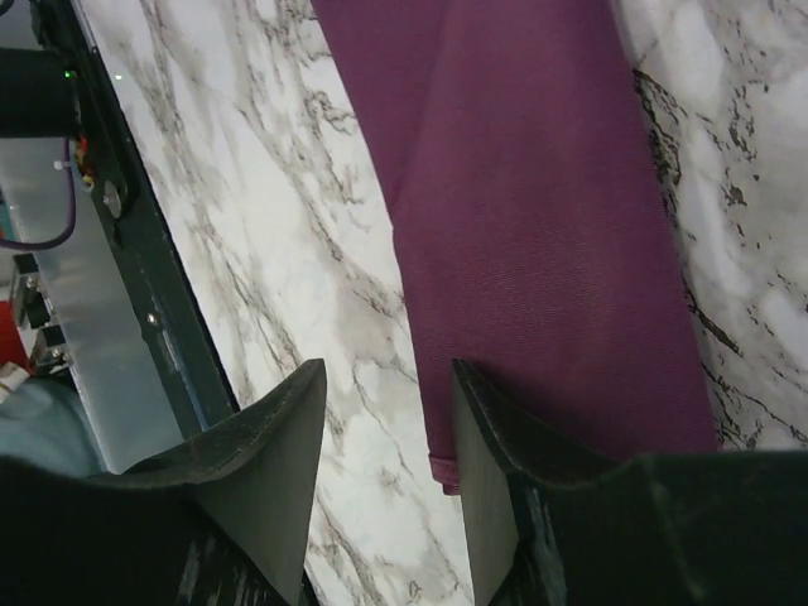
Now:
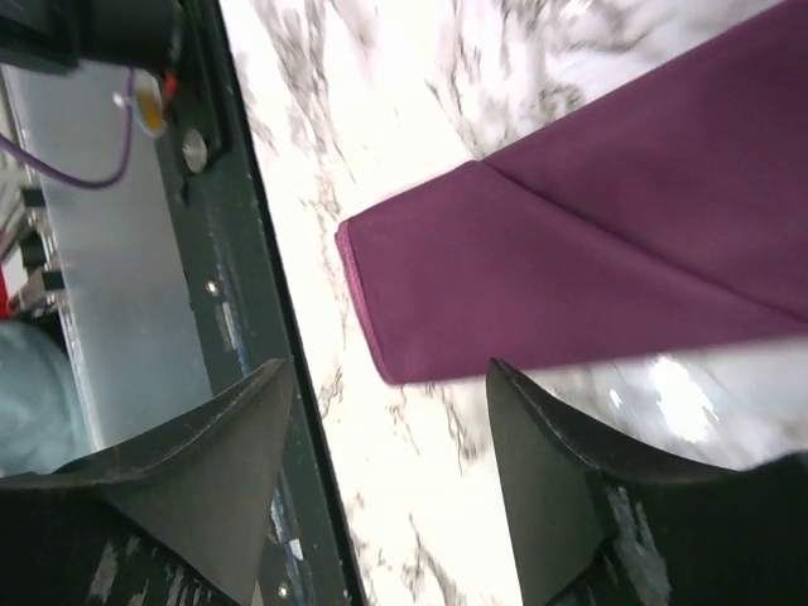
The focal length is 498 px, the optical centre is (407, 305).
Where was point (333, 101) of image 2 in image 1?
[189, 136]
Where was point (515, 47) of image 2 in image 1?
[281, 65]
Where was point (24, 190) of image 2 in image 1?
[17, 257]
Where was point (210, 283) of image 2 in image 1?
[149, 314]
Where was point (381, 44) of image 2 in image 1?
[208, 83]
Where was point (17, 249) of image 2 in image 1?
[25, 313]
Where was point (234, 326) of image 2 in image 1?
[174, 349]
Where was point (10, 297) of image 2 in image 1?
[29, 357]
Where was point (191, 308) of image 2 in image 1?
[144, 340]
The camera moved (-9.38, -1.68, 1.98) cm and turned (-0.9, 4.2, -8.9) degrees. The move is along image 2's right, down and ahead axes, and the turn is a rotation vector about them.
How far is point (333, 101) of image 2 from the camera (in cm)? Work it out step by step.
Same point in image 1: (189, 136)
Lens distortion: small
Without the rotation = (189, 136) rotated by (0.9, -4.2, 8.9) degrees = (174, 85)
Parallax in x = 174 - 333 = -159 px
Pixels from centre = 174 - 407 = -233 px
Depth = (focal length · move right - pixels from centre · move ahead) / parallax = (498 · (-9.38) - (-233) · 1.98) / (-159) = (-4671.24 - (-461.34)) / (-159) = -4209.9 / (-159) = 26.5 cm
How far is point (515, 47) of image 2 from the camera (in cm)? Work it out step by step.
Same point in image 1: (281, 65)
Lens distortion: small
Without the rotation = (281, 65) rotated by (0.9, -4.2, 8.9) degrees = (281, 31)
Parallax in x = 281 - 515 = -234 px
Pixels from centre = 281 - 407 = -126 px
Depth = (focal length · move right - pixels from centre · move ahead) / parallax = (498 · (-9.38) - (-126) · 1.98) / (-234) = (-4671.24 - (-249.48)) / (-234) = -4421.76 / (-234) = 18.9 cm
